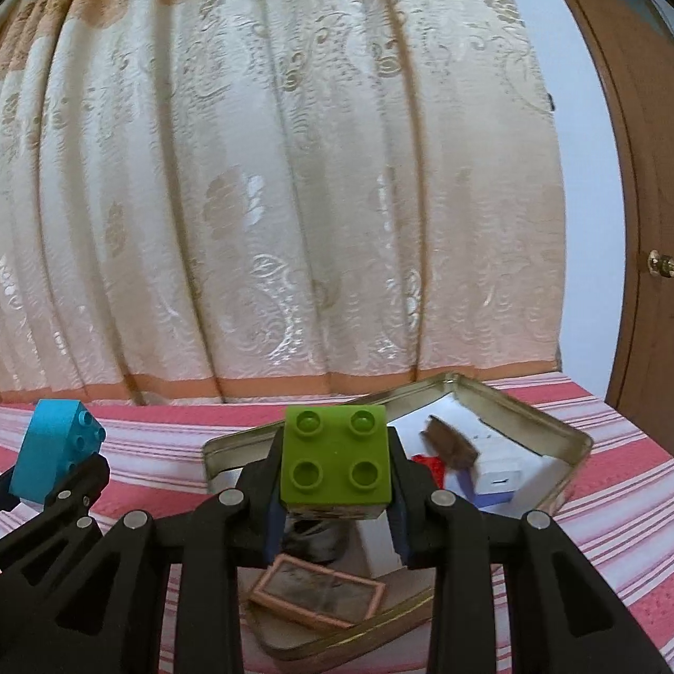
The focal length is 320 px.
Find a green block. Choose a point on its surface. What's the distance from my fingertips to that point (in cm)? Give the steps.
Where the fingertips would meet: pixel (335, 441), depth ≈ 12.9 cm
Green block: pixel (334, 463), depth ≈ 8.7 cm
Ahead = object depth - fingertip depth = 8.7 - 12.9 = -4.2 cm
Right of the fingertips ≈ -0.1 cm
Down from the fingertips ≈ -0.5 cm
Distance = sqrt(ahead^2 + right^2 + down^2) = sqrt((-4.2)^2 + (-0.1)^2 + (-0.5)^2) = 4.2 cm
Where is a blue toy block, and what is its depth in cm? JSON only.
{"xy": [62, 435], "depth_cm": 11.8}
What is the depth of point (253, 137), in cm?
30.4
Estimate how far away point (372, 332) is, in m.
0.41
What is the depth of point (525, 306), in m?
0.40
